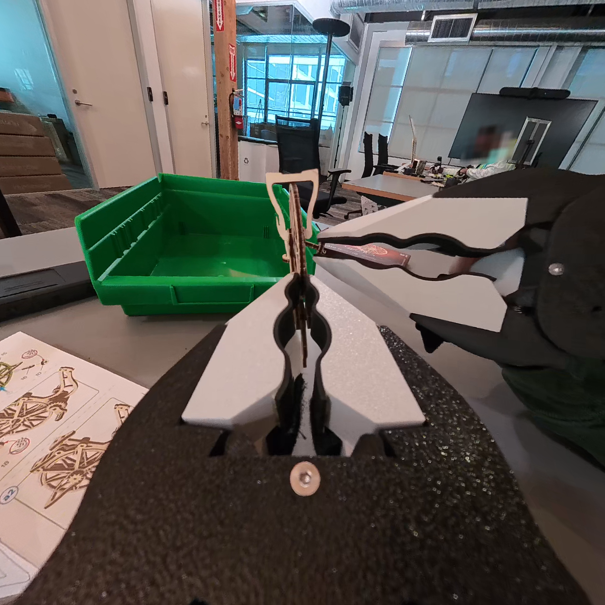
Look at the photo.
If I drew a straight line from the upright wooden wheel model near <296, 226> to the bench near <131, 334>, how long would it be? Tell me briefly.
Looks like 0.7 ft.

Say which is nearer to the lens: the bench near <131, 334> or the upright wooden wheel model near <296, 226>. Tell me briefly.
Pretty sure it's the upright wooden wheel model.

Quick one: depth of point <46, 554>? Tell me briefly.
The depth is 0.4 ft.

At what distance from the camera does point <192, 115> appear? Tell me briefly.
13.4 ft, roughly.

